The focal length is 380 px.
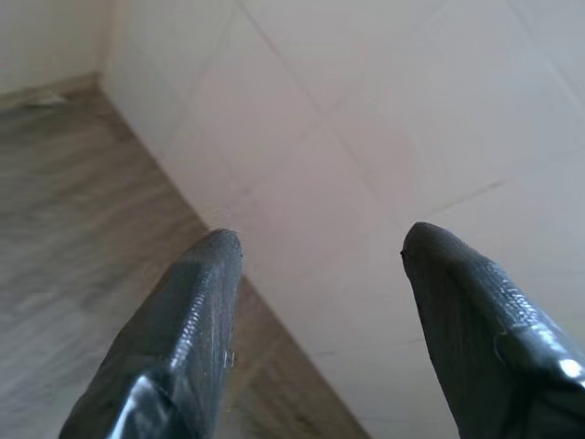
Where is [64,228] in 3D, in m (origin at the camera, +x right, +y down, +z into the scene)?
(-0.476, 0.018, 0.767)

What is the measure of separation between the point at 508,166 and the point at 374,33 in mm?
218

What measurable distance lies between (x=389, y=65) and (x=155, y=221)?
60.2 centimetres

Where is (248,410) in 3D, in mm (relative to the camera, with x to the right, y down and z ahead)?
(-93, 400, 783)

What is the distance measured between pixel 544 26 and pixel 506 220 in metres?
0.210

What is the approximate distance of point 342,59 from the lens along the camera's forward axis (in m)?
0.478

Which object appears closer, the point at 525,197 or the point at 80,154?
the point at 525,197

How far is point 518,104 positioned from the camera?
382 millimetres

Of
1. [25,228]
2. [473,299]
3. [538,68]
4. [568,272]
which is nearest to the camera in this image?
[473,299]

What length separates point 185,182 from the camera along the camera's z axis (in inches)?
33.79

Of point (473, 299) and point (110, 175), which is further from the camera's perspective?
point (110, 175)

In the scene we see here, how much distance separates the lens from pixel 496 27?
36.2 cm

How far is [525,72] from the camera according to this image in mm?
366

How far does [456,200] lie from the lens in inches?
18.64

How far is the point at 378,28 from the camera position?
1.411 feet

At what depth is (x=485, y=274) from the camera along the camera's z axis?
0.069 metres

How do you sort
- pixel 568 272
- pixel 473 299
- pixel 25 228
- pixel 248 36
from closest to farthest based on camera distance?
1. pixel 473 299
2. pixel 568 272
3. pixel 248 36
4. pixel 25 228

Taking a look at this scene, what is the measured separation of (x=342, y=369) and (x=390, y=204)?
0.465 metres

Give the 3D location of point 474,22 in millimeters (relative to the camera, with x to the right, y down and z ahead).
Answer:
(183, -198, 371)

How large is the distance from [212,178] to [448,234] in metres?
0.741

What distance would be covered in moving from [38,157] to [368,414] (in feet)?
3.017

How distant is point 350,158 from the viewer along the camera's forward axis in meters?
0.544

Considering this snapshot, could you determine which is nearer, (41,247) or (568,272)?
(568,272)
